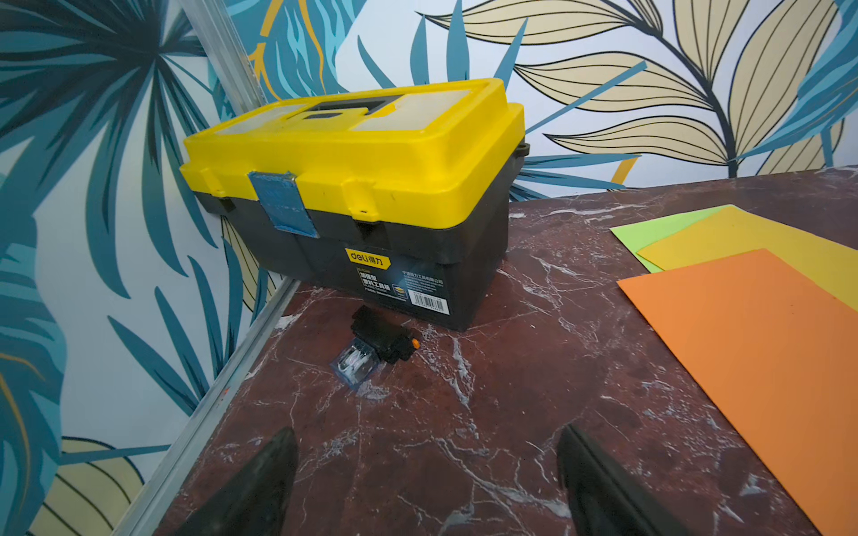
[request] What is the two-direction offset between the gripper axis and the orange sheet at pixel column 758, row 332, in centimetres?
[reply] right: 27.1 cm, down: 6.8 cm
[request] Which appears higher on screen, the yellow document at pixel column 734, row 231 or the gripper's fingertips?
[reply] the yellow document at pixel column 734, row 231
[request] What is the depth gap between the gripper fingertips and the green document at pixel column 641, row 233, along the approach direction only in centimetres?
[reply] 27.3 cm
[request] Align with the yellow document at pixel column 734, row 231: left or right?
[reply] right
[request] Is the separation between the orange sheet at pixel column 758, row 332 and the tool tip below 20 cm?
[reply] no
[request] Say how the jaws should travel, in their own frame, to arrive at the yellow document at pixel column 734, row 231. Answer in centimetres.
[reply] right: 33.9 cm, down: 3.0 cm, forward: 25.0 cm
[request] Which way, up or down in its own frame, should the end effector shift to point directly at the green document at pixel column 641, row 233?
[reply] down
